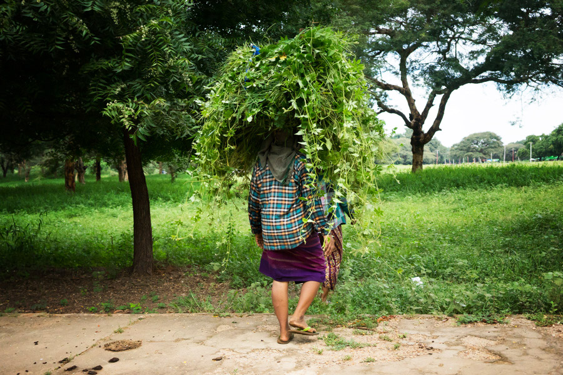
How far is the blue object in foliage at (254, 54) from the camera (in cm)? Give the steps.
Edges: (255, 45), (249, 81)
Actual span ≈ 30.0 cm
Span in pixels = √((255 − 249)² + (81 − 45)²) = 36 px
Focal length ≈ 440 px
Depth = focal length × actual span / span in pixels = 440 × 30.0 / 36 = 366.7 cm
